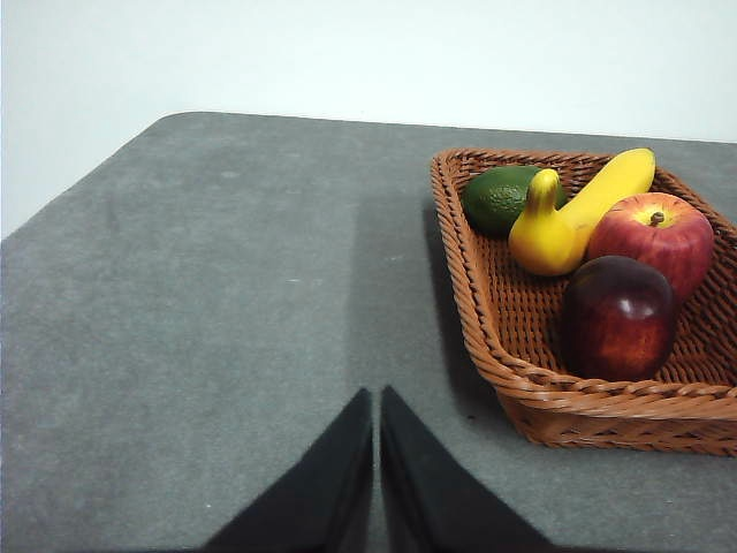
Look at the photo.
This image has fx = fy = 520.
the wicker basket @ (541, 398) distance to camera - 214 mm
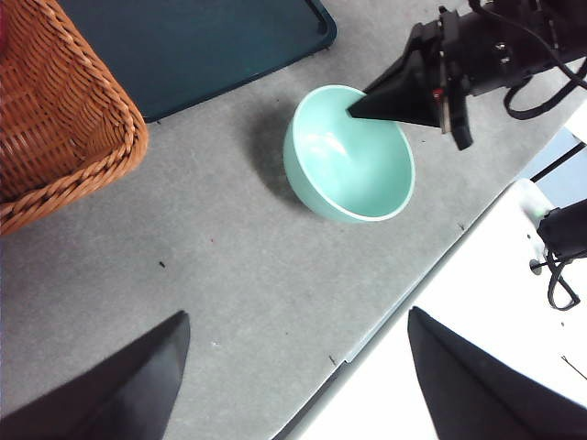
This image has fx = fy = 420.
the spot at (112, 20) distance to camera - 360 mm
